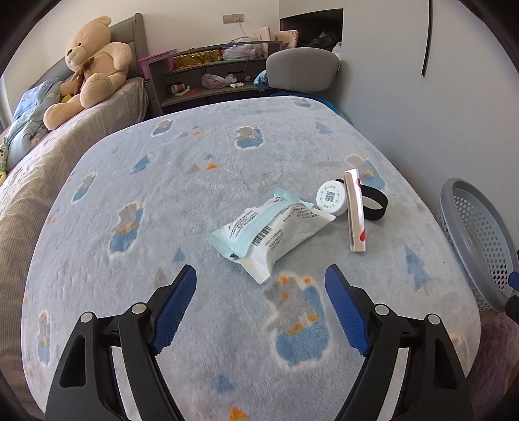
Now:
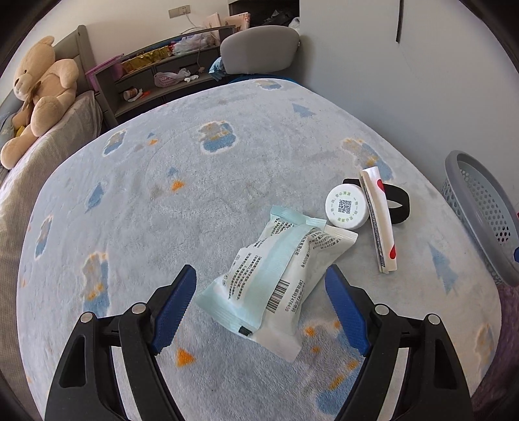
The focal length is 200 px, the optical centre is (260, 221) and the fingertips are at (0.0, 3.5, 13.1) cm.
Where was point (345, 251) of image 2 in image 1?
[323, 226]
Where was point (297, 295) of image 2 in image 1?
[275, 237]
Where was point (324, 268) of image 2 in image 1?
[304, 235]
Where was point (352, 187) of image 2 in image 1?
[337, 183]
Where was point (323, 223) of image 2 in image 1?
[311, 205]
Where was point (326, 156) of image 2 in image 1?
[330, 164]
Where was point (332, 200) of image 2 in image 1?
[322, 191]
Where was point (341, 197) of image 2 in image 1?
[328, 189]
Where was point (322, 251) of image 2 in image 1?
[304, 221]
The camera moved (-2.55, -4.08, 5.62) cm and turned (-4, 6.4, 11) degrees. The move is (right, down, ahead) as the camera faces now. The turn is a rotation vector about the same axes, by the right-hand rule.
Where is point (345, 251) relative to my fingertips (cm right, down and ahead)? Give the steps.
Match in image 1: (323, 226)
Lens distortion: small
With the camera's turn undone = (323, 226) rotated by (4, -6.4, -11) degrees = (298, 202)
Disparity in y = 202 - 251 = -49 px
Pixels from centre = 202 - 221 = -19 px
Depth = (focal length × move down - pixels from centre × move ahead) / disparity = (200 × (-4.08) - (-19) × 5.62) / (-49) = (-816 - (-106.78)) / (-49) = -709.22 / (-49) = 14.5 cm
Right of the camera ≈ 6.6 cm
Down from the camera ≈ 2.3 cm
From the fingertips = (right, down, depth) - fingertips = (6.6, 2.3, 14.5) - (0.0, 3.5, 13.1) = (6.6, -1.2, 1.4) cm
Would closing now pinch that exact spot? no
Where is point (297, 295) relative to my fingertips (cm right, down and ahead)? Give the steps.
Match in image 1: (275, 237)
Lens distortion: too large to triangulate
Depth by eye ≈ 10.6 cm
Right of the camera ≈ 2.1 cm
Down from the camera ≈ 4.2 cm
From the fingertips = (right, down, depth) - fingertips = (2.1, 4.2, 10.6) - (0.0, 3.5, 13.1) = (2.1, 0.7, -2.5) cm
Would closing now pinch that exact spot? maybe
